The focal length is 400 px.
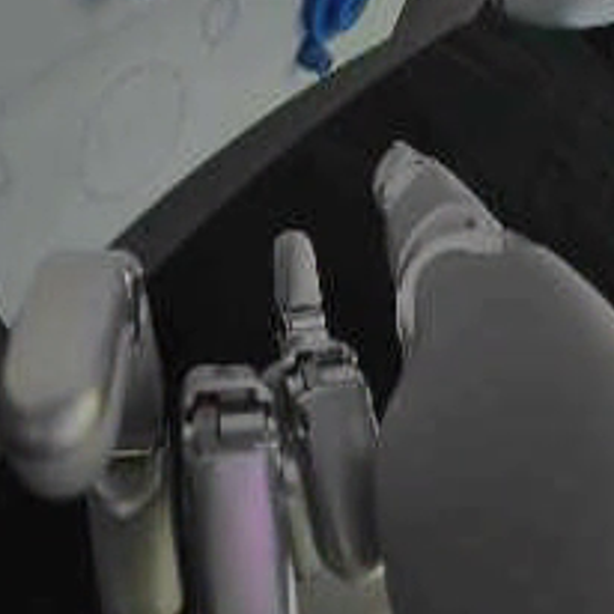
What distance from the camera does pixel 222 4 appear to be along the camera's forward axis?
0.585ft

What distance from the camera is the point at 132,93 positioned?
6.68 inches

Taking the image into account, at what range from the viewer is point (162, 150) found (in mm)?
214

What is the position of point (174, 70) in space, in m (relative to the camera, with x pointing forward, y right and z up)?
(0.183, -0.068, 0.091)

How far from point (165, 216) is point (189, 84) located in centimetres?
8.7

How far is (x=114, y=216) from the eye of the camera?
21.2 cm

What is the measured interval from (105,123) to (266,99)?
13.7 centimetres

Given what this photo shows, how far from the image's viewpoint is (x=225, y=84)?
8.88 inches

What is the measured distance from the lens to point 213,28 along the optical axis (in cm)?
18.5

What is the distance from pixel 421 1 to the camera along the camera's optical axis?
0.398m

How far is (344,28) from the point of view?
253 mm

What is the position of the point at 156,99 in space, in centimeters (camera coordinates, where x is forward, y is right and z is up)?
(18.6, -7.6, 8.0)

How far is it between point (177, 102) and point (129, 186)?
0.043 metres

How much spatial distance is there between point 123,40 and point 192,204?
0.146m

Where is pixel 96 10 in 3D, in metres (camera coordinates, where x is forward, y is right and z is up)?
(0.117, -0.075, 0.079)

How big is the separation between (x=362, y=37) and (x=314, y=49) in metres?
0.107

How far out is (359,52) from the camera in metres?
0.357
